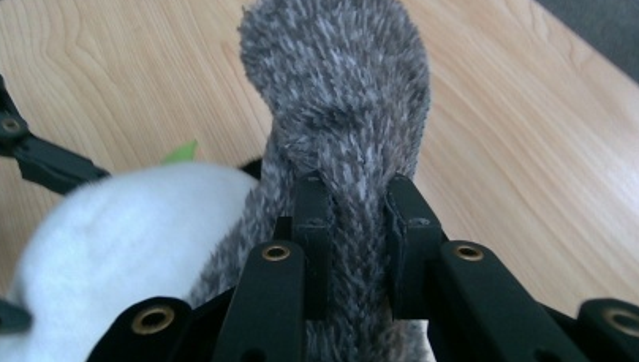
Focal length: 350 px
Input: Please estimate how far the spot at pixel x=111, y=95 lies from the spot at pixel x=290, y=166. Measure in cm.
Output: I get 23.2 centimetres.
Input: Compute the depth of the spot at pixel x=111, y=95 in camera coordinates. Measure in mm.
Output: Roughly 271 millimetres from the viewpoint.
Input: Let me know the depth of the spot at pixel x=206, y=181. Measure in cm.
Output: Depth: 12.7 centimetres.
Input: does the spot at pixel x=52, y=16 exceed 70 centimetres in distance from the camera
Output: no
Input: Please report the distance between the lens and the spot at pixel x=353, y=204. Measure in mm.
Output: Maybe 88 millimetres.
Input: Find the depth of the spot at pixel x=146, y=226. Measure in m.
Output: Its depth is about 0.119 metres.
